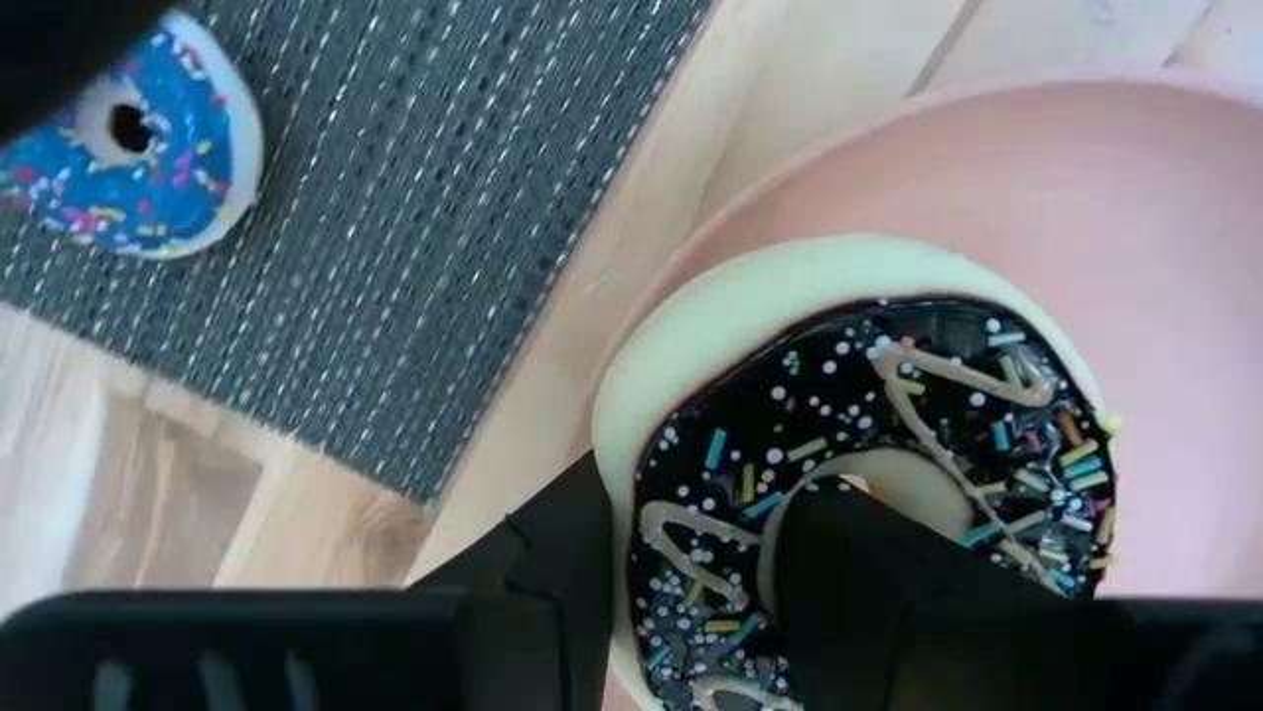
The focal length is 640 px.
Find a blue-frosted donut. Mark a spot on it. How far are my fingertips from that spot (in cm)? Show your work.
Where the fingertips would meet: pixel (695, 474), depth: about 11.0 cm
Blue-frosted donut: pixel (133, 174), depth: about 12.2 cm
Forward = object depth - fingertip depth = 12.2 - 11.0 = 1.2 cm
Right of the fingertips: about -10.7 cm
Down from the fingertips: about -5.5 cm
Distance = sqrt(forward^2 + right^2 + down^2) = sqrt(1.2^2 + (-10.7)^2 + (-5.5)^2) = 12.1 cm
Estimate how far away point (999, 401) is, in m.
0.084
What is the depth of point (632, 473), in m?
0.089
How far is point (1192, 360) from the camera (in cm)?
14.4
